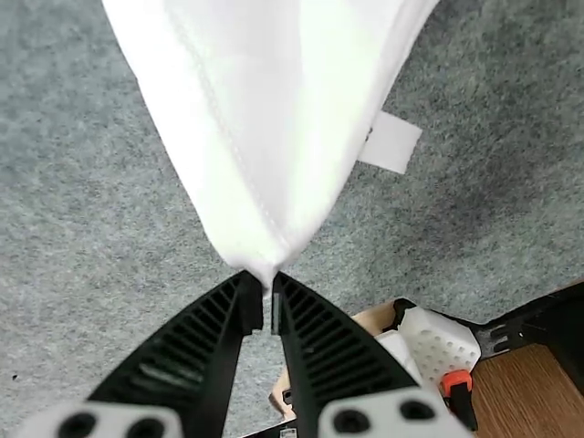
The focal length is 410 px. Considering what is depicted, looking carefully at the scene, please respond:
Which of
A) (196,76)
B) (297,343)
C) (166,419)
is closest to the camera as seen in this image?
(166,419)

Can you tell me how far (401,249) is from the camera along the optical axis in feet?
0.71

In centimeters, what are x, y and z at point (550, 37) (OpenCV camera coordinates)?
(10.3, -6.8, 15.9)

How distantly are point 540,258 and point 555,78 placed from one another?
106 mm

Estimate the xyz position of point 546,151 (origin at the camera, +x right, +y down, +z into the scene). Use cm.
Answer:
(12.0, -2.9, 19.0)

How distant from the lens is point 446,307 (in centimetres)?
24.0

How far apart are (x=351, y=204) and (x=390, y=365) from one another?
11.4 cm

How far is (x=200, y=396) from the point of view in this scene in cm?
8.1

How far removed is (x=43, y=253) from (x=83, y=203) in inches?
1.45

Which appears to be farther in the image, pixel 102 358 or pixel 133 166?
pixel 102 358

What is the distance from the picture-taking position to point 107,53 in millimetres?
145

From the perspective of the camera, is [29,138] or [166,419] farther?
[29,138]

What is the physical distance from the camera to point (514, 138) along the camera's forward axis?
0.18m

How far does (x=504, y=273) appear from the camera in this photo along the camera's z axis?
234 mm

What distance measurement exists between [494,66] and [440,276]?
114 millimetres

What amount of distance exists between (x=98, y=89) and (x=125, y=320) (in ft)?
0.42

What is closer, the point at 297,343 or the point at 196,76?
the point at 297,343

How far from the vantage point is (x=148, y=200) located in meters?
0.18

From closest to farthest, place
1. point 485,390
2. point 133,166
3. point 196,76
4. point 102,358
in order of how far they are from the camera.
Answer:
point 196,76 → point 133,166 → point 102,358 → point 485,390

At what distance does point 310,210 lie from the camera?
15.1 centimetres

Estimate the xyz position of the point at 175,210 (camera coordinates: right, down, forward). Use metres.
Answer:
(-0.048, -0.002, 0.187)

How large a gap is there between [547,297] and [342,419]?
9.09 inches

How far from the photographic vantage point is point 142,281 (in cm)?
21.0
